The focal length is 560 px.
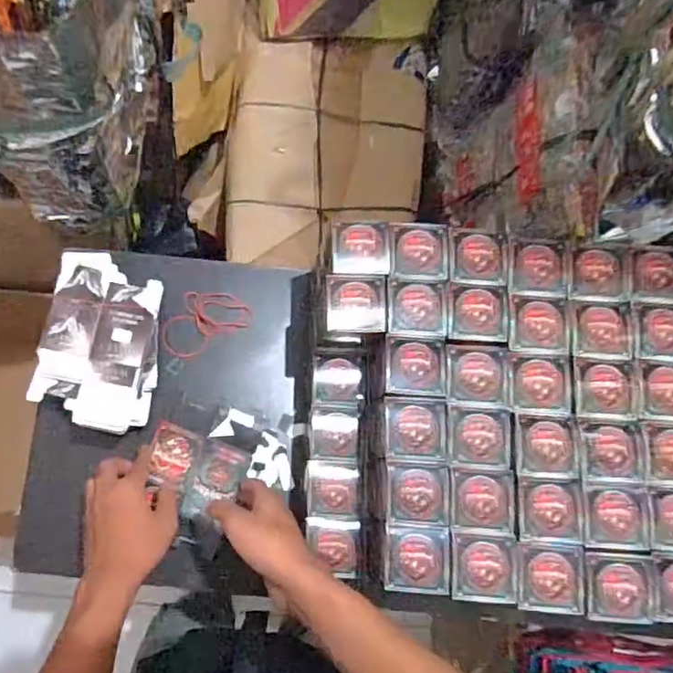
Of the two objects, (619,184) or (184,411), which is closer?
(184,411)

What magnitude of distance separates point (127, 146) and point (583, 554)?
2.238 ft

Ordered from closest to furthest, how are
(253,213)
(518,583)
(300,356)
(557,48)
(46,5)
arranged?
(46,5)
(518,583)
(300,356)
(557,48)
(253,213)

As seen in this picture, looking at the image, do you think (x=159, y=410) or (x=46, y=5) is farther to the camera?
(x=159, y=410)

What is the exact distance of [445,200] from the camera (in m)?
1.244

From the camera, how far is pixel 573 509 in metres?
0.565

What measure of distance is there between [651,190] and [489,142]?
393 millimetres

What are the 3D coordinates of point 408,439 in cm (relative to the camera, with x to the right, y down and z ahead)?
(6.2, 10.1, 55.1)

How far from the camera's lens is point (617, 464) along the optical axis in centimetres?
58.7

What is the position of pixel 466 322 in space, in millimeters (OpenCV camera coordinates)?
(119, -10, 592)

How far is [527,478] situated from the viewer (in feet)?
1.853

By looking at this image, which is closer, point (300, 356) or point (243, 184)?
point (300, 356)

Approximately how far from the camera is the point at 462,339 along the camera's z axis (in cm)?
58.7

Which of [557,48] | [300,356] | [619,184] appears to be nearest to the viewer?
[300,356]

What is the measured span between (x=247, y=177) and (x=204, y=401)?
25.52 inches

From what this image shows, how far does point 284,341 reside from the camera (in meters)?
0.698

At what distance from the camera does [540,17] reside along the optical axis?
0.977 metres

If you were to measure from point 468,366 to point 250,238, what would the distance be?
25.95 inches

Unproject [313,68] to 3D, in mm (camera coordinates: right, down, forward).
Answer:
(-66, -575, 1266)

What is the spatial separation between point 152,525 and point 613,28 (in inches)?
35.14

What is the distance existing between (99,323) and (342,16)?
95.3 cm

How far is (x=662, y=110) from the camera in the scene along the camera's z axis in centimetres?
71.5

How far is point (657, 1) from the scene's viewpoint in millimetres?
751
